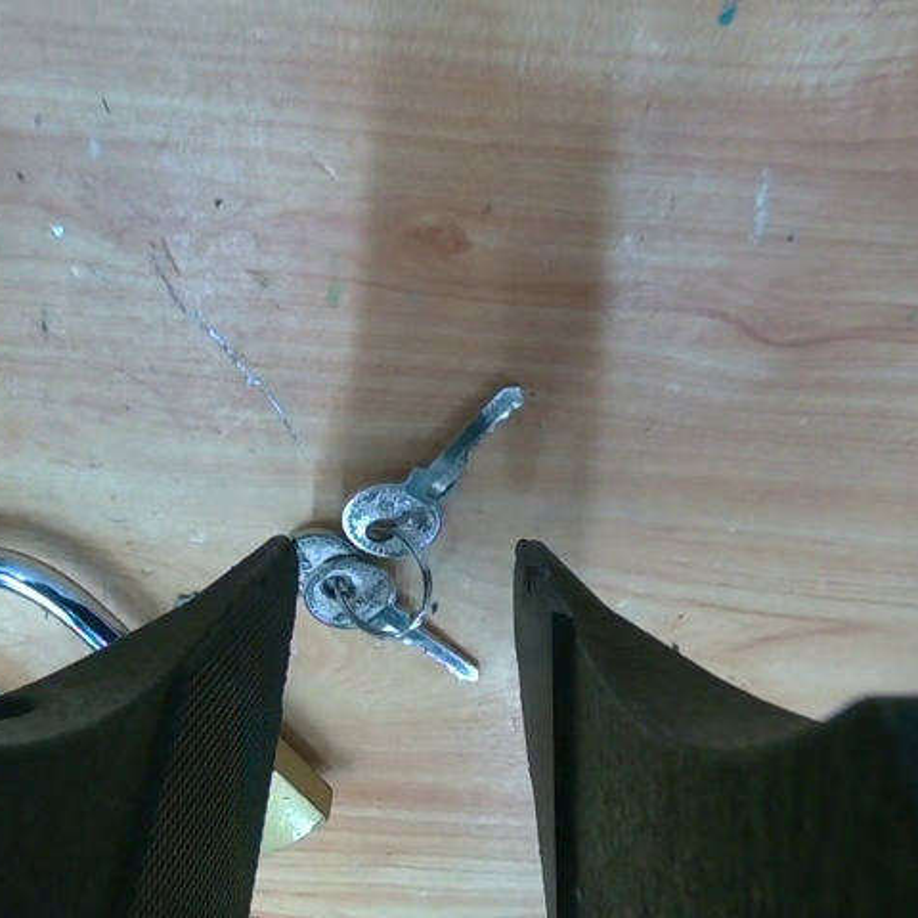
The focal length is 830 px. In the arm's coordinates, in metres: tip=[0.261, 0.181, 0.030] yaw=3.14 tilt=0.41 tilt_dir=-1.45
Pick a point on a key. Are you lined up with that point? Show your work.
Key: at (404, 505)
Spot straight below the gripper: (412, 531)
Offset right in the picture ≈ -0.001 m
Offset up in the picture ≈ 0.006 m
Picture right, in the arm's axes = (cos(yaw), sin(yaw)) = (cos(3.14), sin(3.14)) = (-1.000, 0.002)
Picture up, in the arm's axes = (-sin(yaw), cos(yaw)) = (-0.002, -1.000)
Move = offset right × picture right + offset up × picture up = -0.001 × (-1.000, 0.002) + 0.006 × (-0.002, -1.000) = (0.001, -0.006) m
Goal = tip + move = (0.261, 0.181) + (0.001, -0.006) = (0.262, 0.175) m
Distance to move = √(0.001² + (-0.006)²) = 0.006 m
Lined up (within 0.02 m)? 0.006 < 0.02, so yes
